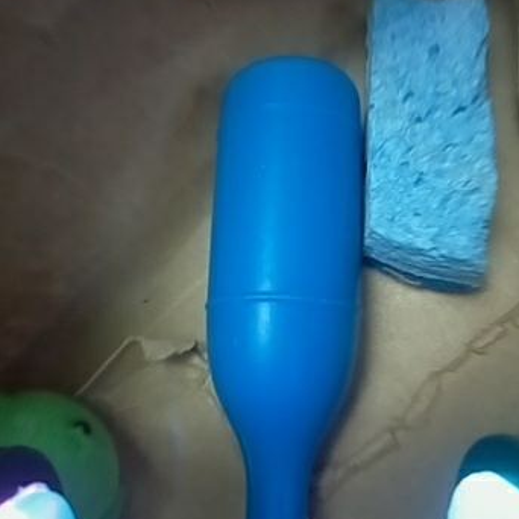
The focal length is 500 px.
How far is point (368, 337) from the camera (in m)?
0.120
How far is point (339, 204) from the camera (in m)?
0.105
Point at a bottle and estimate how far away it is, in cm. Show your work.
Position in the image: (281, 314)
Opposite edges: (207, 321), (359, 328)
Apparent size = sqrt((359 - 207)**2 + (328 - 321)**2) = 152 px
Real size ~ 3.2 cm
Distance from the camera = focal length * real size / apparent size = 500 * 3.2 / 152 = 10.5 cm
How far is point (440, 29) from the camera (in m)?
0.110
